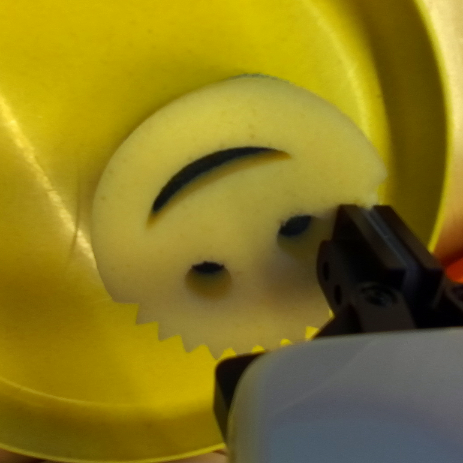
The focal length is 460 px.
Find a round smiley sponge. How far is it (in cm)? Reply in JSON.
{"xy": [236, 169], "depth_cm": 14.5}
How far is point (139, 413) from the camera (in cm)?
23.0
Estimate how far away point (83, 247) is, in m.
0.199
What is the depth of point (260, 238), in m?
0.155
